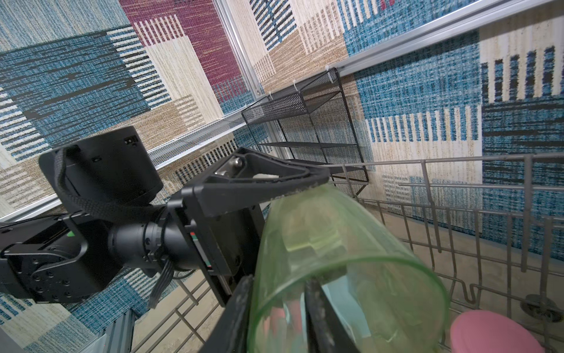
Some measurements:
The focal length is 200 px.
Camera-to-spot at (453, 336) range? Answer: 18.9 centimeters
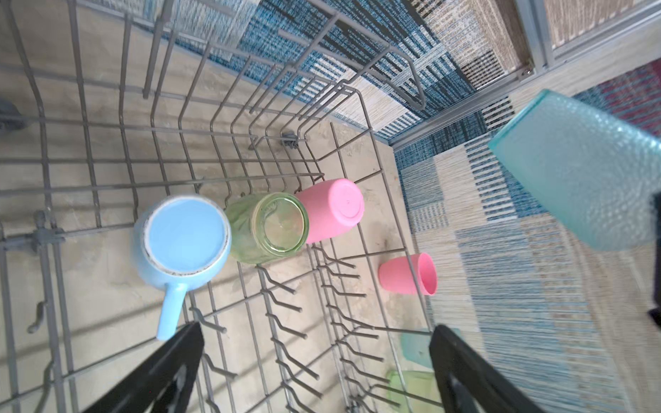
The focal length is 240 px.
Camera-to-spot at (120, 374) range? Answer: 22.2 centimeters
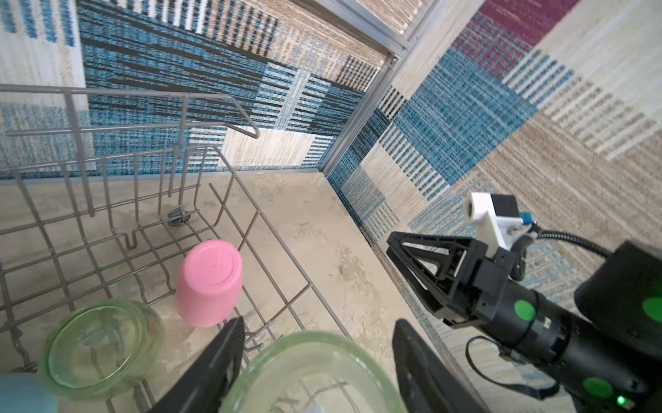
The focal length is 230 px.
Camera-to-spot at (408, 146) range? Answer: 59.1 centimeters
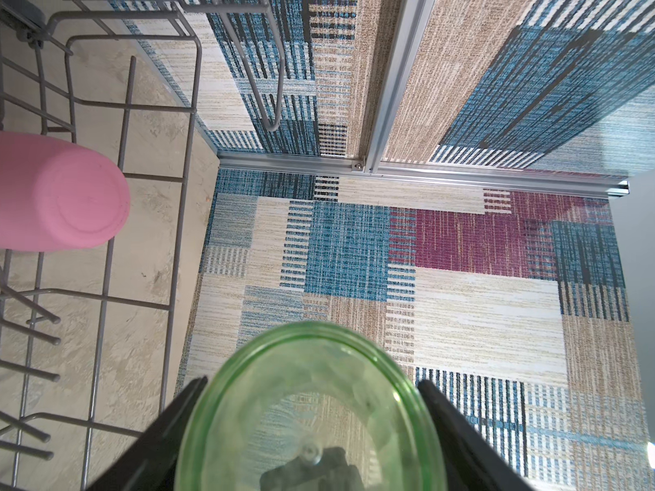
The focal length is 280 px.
Camera-to-spot at (489, 81) range? Answer: 42.5 centimeters
